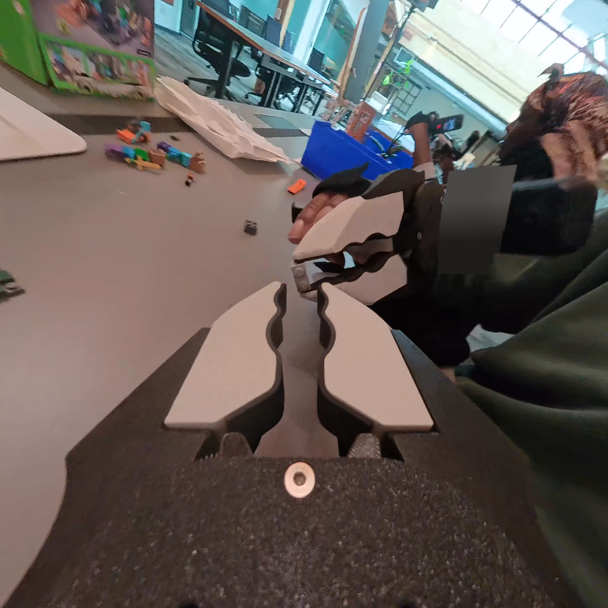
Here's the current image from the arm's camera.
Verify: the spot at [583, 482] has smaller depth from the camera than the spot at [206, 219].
yes

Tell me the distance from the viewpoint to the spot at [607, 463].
6.4 in

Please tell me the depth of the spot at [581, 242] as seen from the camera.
5.7 in

